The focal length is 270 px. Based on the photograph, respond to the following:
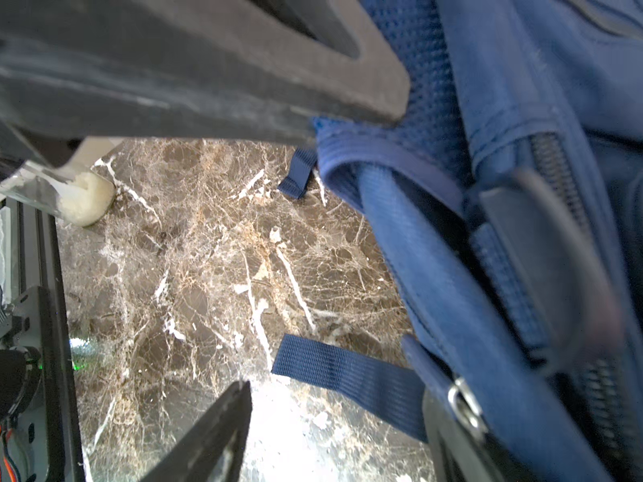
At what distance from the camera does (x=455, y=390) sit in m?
0.073

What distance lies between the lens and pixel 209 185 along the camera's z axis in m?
0.327

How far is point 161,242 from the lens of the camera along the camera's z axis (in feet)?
1.033

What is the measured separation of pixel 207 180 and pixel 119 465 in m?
0.260

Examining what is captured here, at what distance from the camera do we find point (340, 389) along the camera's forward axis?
0.190 meters

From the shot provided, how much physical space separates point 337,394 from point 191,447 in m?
0.153

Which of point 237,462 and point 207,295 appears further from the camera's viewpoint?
point 207,295

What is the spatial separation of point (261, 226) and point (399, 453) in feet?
0.695

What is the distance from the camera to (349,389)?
0.609 feet

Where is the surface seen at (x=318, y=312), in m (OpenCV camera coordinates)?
(-0.002, 0.056, 0.229)

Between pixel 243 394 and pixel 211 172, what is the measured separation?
0.295m

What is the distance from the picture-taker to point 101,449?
0.796 ft

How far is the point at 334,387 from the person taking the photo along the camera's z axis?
0.192 m

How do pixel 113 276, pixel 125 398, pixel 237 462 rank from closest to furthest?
pixel 237 462 < pixel 125 398 < pixel 113 276

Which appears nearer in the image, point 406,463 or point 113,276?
point 406,463

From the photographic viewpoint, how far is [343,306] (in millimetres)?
225

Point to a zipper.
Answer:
(556, 179)

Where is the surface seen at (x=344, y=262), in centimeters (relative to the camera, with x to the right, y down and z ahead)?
(2.1, 1.7, 24.0)
